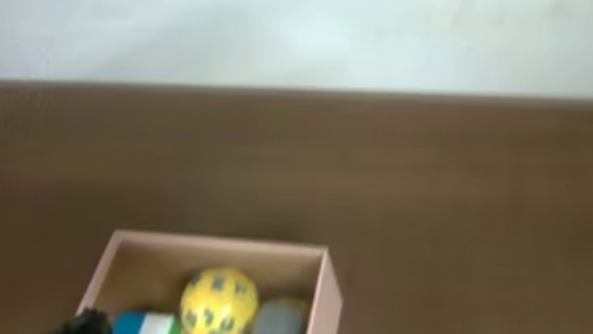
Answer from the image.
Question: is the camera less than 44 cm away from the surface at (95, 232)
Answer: No

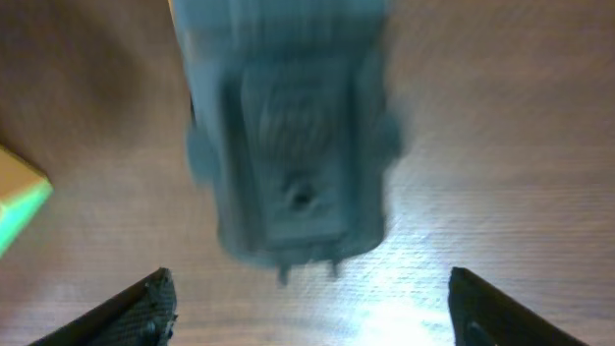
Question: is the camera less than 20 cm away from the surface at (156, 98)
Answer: Yes

